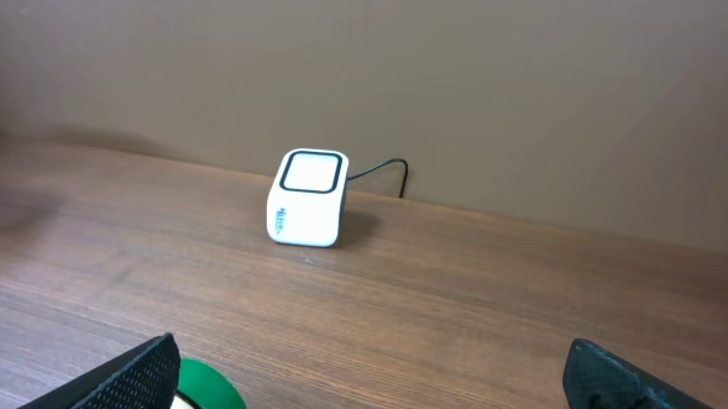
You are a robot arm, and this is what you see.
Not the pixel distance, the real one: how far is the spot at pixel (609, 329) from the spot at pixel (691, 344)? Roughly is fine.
Around 0.07 metres, point to point.

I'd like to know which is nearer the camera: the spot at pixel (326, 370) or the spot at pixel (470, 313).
The spot at pixel (326, 370).

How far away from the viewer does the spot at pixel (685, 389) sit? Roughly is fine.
The spot at pixel (685, 389) sits about 0.32 metres away.

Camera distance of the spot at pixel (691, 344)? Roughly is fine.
About 0.37 metres from the camera.

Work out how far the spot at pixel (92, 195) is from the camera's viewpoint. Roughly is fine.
The depth is 0.60 metres.

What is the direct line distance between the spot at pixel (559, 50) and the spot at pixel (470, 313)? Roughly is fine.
Around 0.35 metres.

